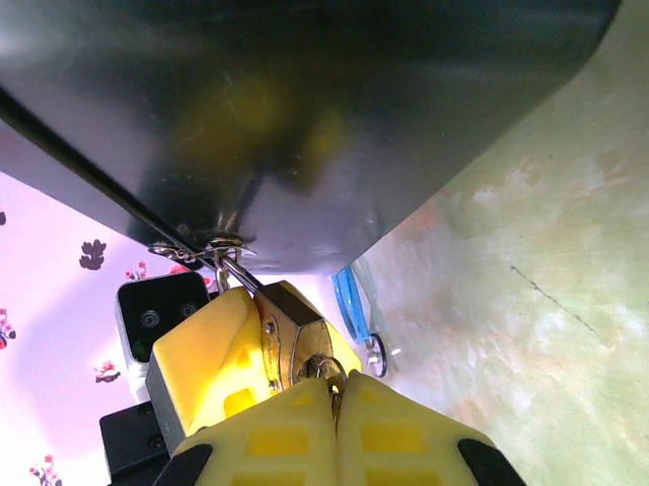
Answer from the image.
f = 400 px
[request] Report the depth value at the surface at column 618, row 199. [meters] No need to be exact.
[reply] Its depth is about 0.10 meters.
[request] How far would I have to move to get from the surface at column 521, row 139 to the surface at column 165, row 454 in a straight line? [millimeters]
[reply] My estimate is 167 millimeters.
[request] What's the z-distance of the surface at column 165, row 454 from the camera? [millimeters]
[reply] That's 145 millimeters.
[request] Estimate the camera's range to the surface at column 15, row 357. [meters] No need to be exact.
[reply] 0.68 meters or so.
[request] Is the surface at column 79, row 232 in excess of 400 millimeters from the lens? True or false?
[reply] True.
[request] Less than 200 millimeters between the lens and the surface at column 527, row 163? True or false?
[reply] True.
